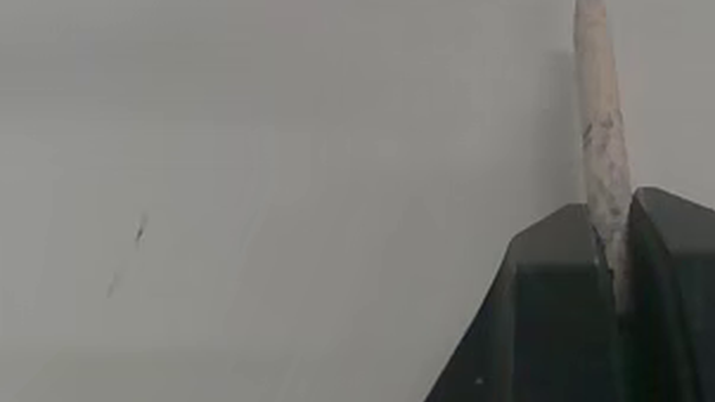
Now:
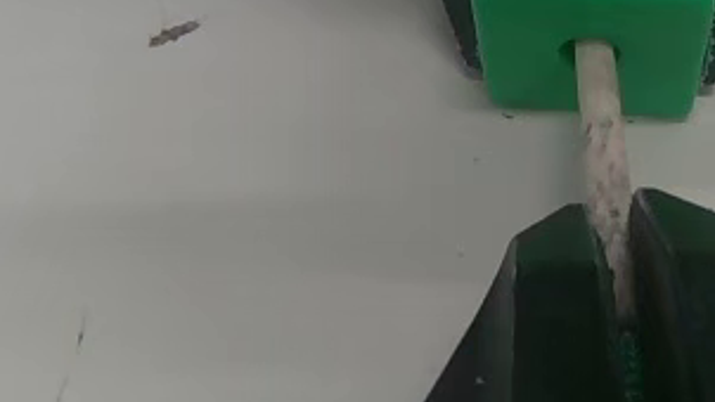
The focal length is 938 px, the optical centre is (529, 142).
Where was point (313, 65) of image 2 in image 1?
[389, 17]
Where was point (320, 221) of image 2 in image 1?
[387, 151]
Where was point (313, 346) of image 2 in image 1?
[373, 260]
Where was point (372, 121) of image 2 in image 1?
[443, 71]
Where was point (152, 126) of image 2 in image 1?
[228, 53]
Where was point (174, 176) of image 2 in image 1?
[246, 97]
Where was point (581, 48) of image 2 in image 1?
moved
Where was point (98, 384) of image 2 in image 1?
[154, 274]
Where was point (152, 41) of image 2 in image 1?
out of view
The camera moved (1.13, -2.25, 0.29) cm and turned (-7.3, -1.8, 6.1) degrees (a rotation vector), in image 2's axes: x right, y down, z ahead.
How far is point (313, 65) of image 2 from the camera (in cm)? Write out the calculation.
Match in image 1: (389, 17)
Lens distortion: small
Corrected for the turn = (389, 17) rotated by (7.3, 1.8, -6.1) degrees = (397, -92)
Shift in y = -92 - 65 = -157 px
Pixels from centre = -92 - 142 = -234 px
Depth = (focal length * move down - pixels from centre * move ahead) / shift = (938 * (-2.25) - (-234) * 0.29) / (-157) = (-2110.5 - (-67.86)) / (-157) = -2042.64 / (-157) = 13.0 cm
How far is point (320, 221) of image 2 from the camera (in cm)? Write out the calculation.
Match in image 1: (387, 151)
Lens distortion: small
Corrected for the turn = (387, 151) rotated by (7.3, 1.8, -6.1) degrees = (412, 45)
Shift in y = 45 - 221 = -176 px
Pixels from centre = 45 - 142 = -97 px
Depth = (focal length * move down - pixels from centre * move ahead) / shift = (938 * (-2.25) - (-97) * 0.29) / (-176) = (-2110.5 - (-28.13)) / (-176) = -2082.37 / (-176) = 11.8 cm
